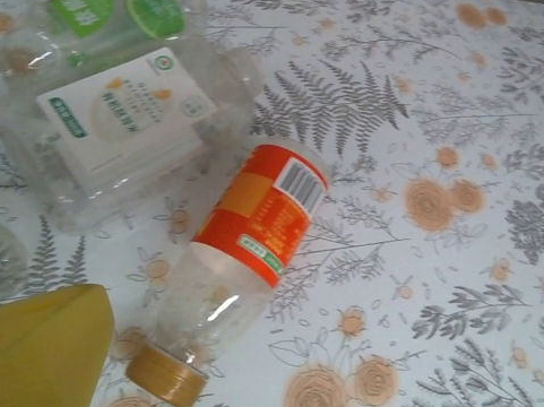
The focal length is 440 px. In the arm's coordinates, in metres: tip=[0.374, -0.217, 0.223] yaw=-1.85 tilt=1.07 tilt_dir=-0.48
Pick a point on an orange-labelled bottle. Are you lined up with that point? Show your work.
Orange-labelled bottle: at (252, 260)
Spot straight below the gripper: (212, 382)
Error right in the image ≈ 0.008 m
Error up in the image ≈ 0.055 m
Image right, in the arm's axes = (cos(yaw), sin(yaw)) = (cos(-1.85), sin(-1.85)) = (-0.276, -0.961)
Image up, in the arm's axes = (-sin(yaw), cos(yaw)) = (0.961, -0.276)
Move = error right × image right + error up × image up = 0.008 × (-0.276, -0.961) + 0.055 × (0.961, -0.276) = (0.051, -0.023) m
Goal = tip + move = (0.374, -0.217) + (0.051, -0.023) = (0.425, -0.240) m
Length of the move = √(0.051² + (-0.023)²) = 0.056 m
Lined up (within 0.02 m)? 0.056 ≥ 0.02, so no
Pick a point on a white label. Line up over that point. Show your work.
White label: at (114, 124)
Spot straight below the gripper: (212, 382)
Error right in the image ≈ -0.079 m
Error up in the image ≈ 0.128 m
Image right, in the arm's axes = (cos(yaw), sin(yaw)) = (cos(-1.85), sin(-1.85)) = (-0.276, -0.961)
Image up, in the arm's axes = (-sin(yaw), cos(yaw)) = (0.961, -0.276)
Move = error right × image right + error up × image up = -0.079 × (-0.276, -0.961) + 0.128 × (0.961, -0.276) = (0.145, 0.041) m
Goal = tip + move = (0.374, -0.217) + (0.145, 0.041) = (0.519, -0.176) m
Length of the move = √(0.145² + 0.041²) = 0.151 m
Lined up already (within 0.02 m)? 0.151 ≥ 0.02, so no
